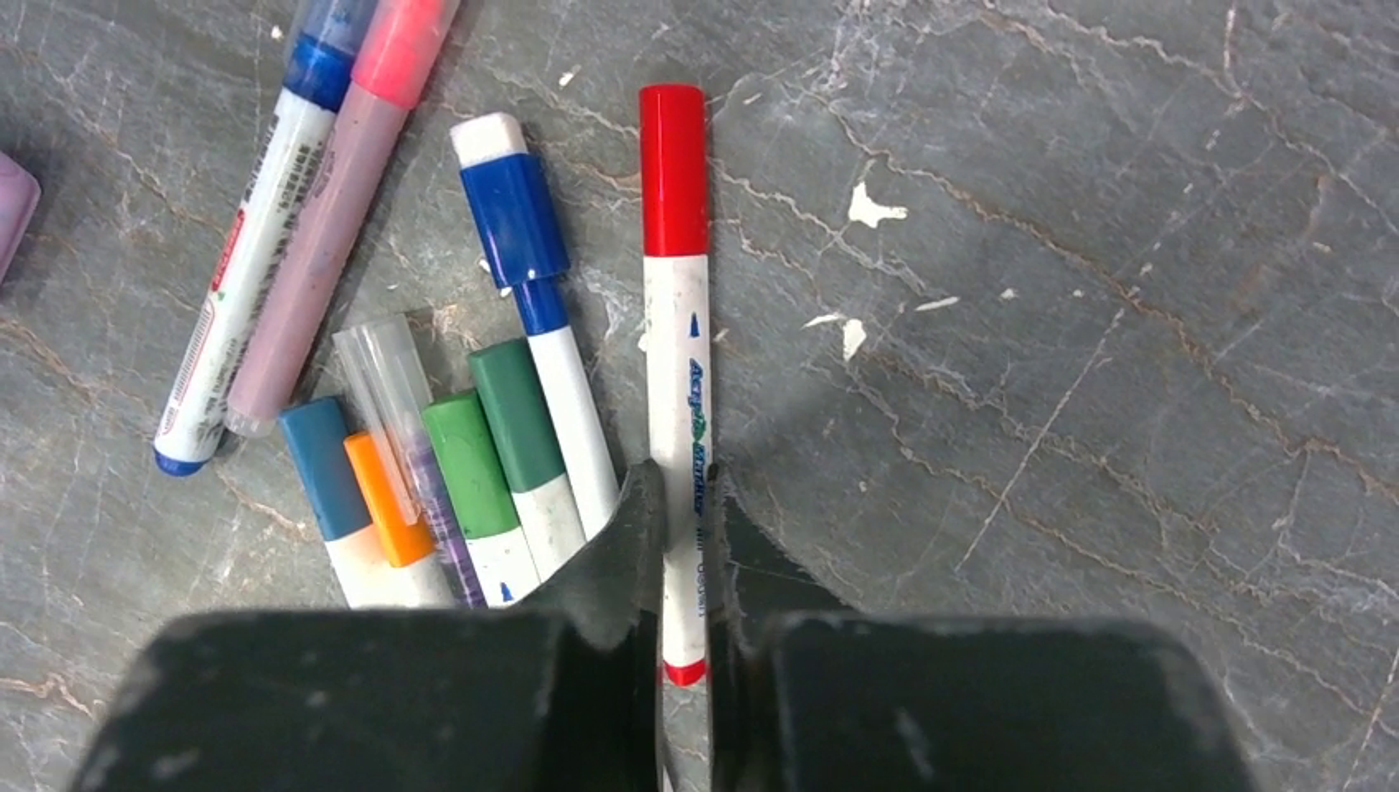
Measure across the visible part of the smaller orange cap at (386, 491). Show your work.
Real size ≈ 3.1 cm
Edges: (362, 432), (414, 561)
Apparent size = √((414 − 362)² + (561 − 432)²) = 139 px
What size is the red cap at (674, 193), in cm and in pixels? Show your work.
Real size ≈ 3.0 cm
Edges: (672, 84), (676, 254)
Apparent size = √((676 − 672)² + (254 − 84)²) = 170 px
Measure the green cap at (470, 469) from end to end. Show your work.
Real size ≈ 3.1 cm
Edges: (447, 399), (492, 535)
Apparent size = √((492 − 447)² + (535 − 399)²) = 143 px
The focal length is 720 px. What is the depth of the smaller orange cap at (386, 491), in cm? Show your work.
Distance = focal length × real size / apparent size = 720 × 3.1 / 139 = 16.1 cm
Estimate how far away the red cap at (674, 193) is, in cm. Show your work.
Distance = focal length × real size / apparent size = 720 × 3.0 / 170 = 12.7 cm
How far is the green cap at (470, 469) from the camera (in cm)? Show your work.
Distance = focal length × real size / apparent size = 720 × 3.1 / 143 = 15.6 cm
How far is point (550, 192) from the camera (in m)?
0.143
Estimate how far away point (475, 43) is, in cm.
13.8
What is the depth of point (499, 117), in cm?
13.1
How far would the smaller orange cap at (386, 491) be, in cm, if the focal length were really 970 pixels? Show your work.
Distance = focal length × real size / apparent size = 970 × 3.1 / 139 = 21.6 cm
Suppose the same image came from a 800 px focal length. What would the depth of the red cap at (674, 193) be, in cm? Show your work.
Distance = focal length × real size / apparent size = 800 × 3.0 / 170 = 14.1 cm
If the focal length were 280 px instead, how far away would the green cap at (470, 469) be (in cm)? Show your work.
Distance = focal length × real size / apparent size = 280 × 3.1 / 143 = 6.1 cm
